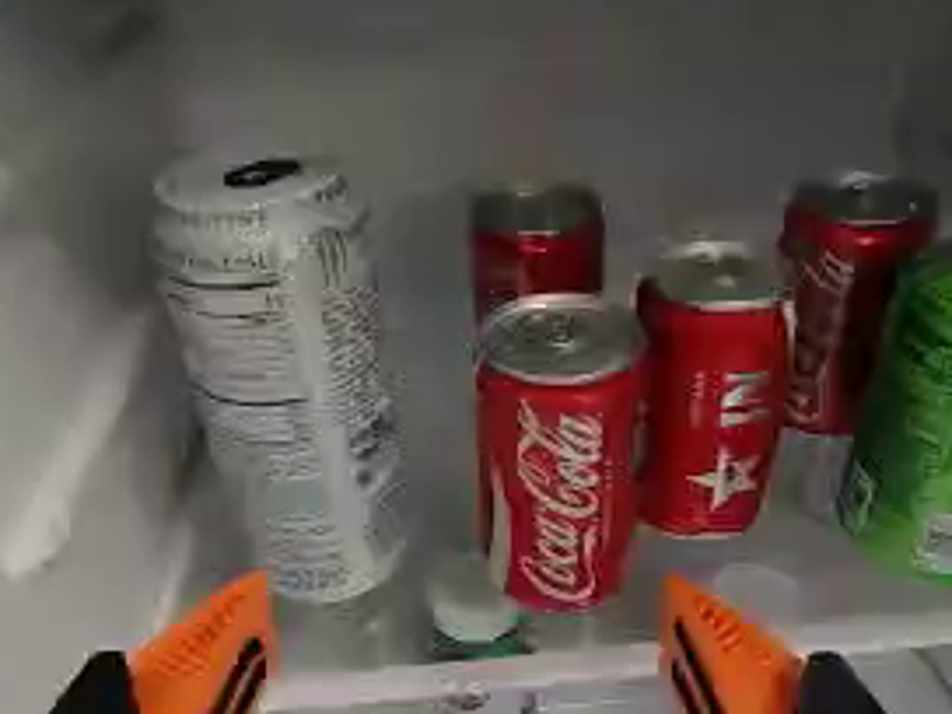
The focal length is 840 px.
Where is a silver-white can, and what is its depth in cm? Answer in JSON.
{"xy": [260, 236], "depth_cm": 23.0}
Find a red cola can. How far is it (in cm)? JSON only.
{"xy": [540, 232], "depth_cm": 33.8}
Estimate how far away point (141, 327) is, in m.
0.33
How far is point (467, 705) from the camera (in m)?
0.40
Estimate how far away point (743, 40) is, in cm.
43.5
